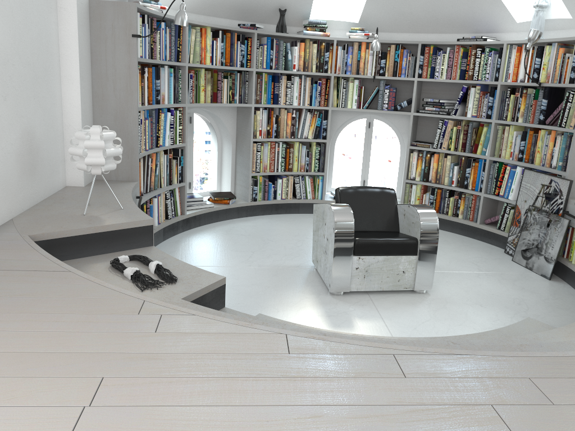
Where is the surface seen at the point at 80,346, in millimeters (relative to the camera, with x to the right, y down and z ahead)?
(-655, 463, 1577)

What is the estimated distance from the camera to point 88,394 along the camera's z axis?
4.41ft

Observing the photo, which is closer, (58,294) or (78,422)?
(78,422)

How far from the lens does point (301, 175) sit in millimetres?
5963

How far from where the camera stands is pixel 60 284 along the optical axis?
6.64 feet

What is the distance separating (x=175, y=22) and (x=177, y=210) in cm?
189

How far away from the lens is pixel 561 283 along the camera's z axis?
4256 mm

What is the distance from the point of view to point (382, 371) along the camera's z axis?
154cm

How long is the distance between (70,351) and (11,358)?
0.53 ft

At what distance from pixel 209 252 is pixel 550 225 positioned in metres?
3.03

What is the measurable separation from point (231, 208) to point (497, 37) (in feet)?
11.2

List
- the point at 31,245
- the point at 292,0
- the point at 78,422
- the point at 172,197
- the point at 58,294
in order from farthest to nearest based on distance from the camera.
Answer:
the point at 292,0 > the point at 172,197 > the point at 31,245 > the point at 58,294 > the point at 78,422

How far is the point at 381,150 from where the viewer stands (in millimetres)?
31246

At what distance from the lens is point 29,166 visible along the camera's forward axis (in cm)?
306

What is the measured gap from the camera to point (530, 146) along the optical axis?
190 inches

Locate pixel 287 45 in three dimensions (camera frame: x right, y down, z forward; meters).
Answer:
(0.00, -1.71, 5.51)

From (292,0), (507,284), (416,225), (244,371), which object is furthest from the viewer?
(292,0)

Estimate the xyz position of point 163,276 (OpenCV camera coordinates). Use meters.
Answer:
(-0.63, 0.39, 2.54)

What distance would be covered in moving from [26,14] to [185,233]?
2560mm

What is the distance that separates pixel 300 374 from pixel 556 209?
3.74m

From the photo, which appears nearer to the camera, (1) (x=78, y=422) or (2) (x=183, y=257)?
(1) (x=78, y=422)

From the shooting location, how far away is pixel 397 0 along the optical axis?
17.5 ft

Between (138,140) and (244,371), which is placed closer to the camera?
(244,371)
